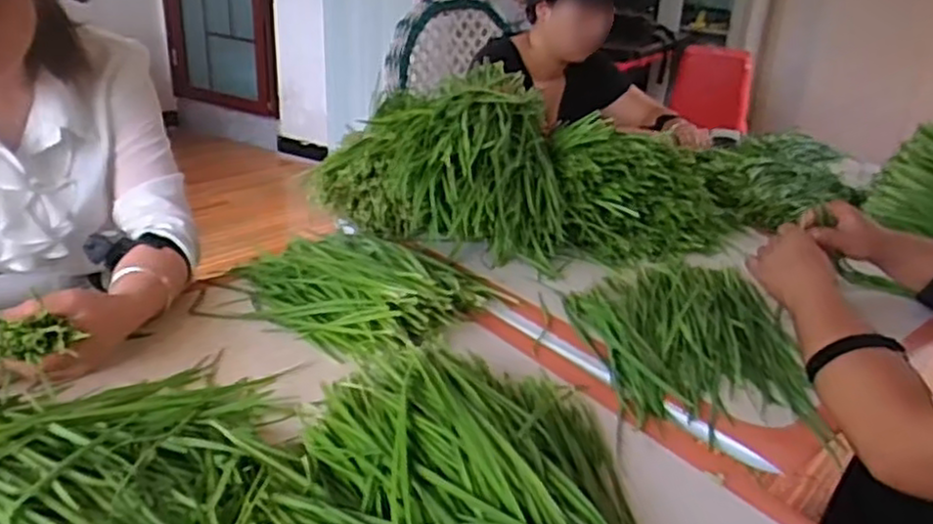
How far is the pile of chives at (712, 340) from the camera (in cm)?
87.0
